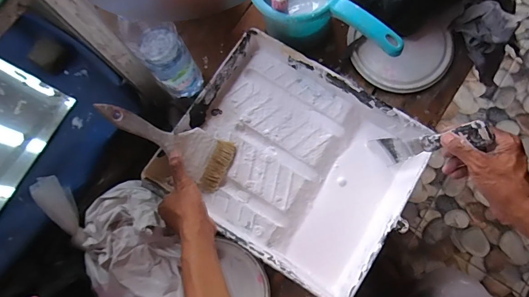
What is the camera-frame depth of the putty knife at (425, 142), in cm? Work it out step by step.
Opposite edges: (372, 151), (494, 134)
Physical size across the view ≈ 17.0 cm
Size in pixels = √((494 − 372)² + (151 − 134)²) = 123 px
Focal length ≈ 350 px
Depth = focal length × physical size ÷ size in pixels = 350 × 17.0 ÷ 123 = 48.4 cm
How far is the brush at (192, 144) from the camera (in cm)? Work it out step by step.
Opposite edges: (95, 103), (212, 191)
Physical size across the view ≈ 21.0 cm
Size in pixels = √((212 − 95)² + (191 − 103)²) = 146 px
Depth = focal length × physical size ÷ size in pixels = 350 × 21.0 ÷ 146 = 50.3 cm
